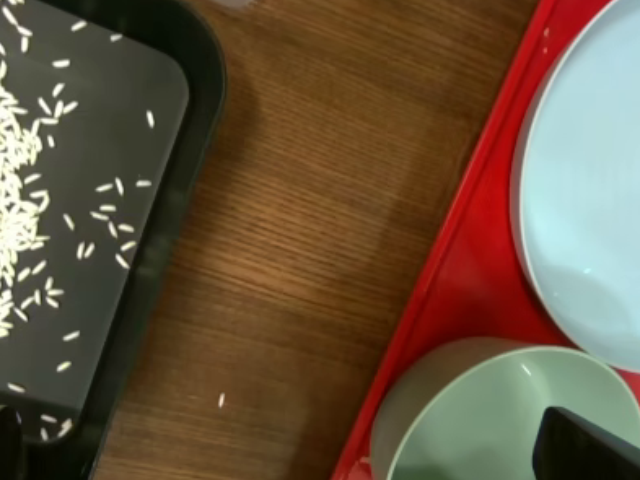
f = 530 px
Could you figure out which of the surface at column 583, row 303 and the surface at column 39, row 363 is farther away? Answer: surface at column 583, row 303
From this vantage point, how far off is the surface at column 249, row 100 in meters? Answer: 0.207
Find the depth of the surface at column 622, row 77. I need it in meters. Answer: 0.244
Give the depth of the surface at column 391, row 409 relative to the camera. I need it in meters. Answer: 0.228
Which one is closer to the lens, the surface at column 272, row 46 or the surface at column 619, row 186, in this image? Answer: surface at column 272, row 46
